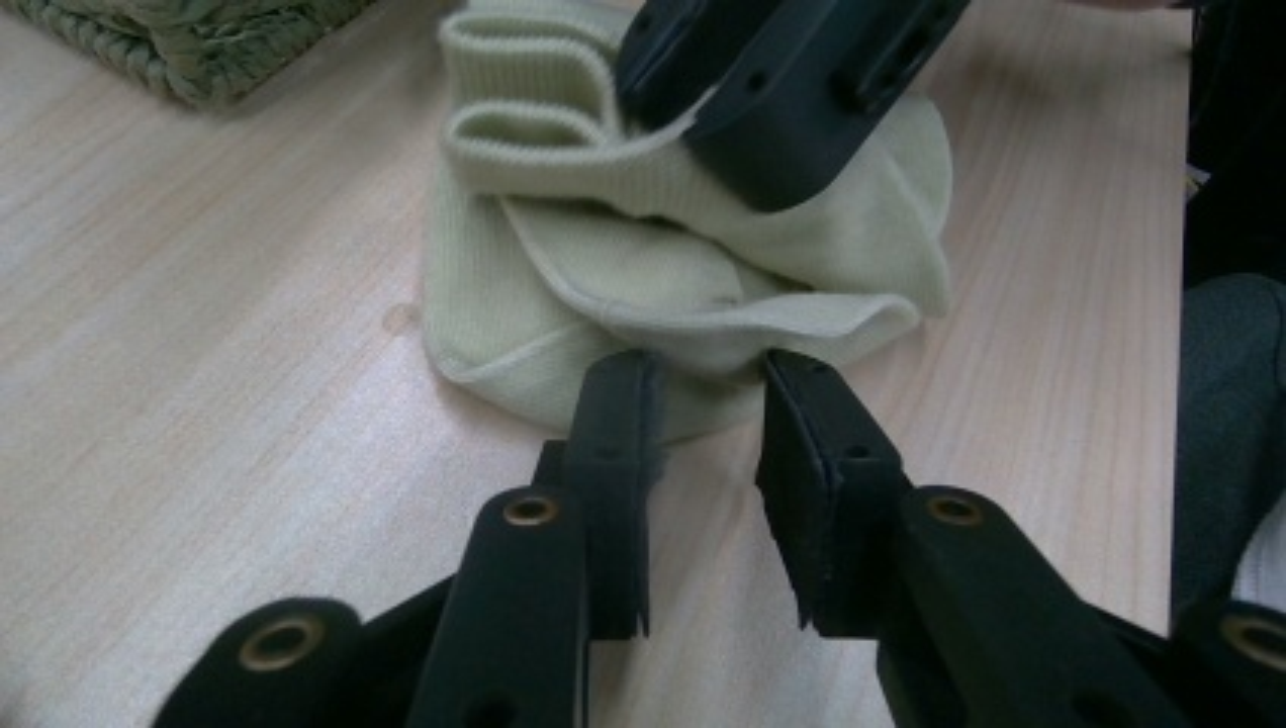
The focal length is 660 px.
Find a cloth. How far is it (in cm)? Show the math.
Location: (602, 256)
Endpoints: (435, 206), (934, 240)
Span in pixels = √((934 - 435)² + (240 - 206)²) = 500 px
True span ≈ 7.8 cm
Distance = focal length · true span / span in pixels = 660 · 7.8 / 500 = 10.3 cm
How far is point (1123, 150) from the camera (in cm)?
19.0
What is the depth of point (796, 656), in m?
0.105
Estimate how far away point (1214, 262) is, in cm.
34.9
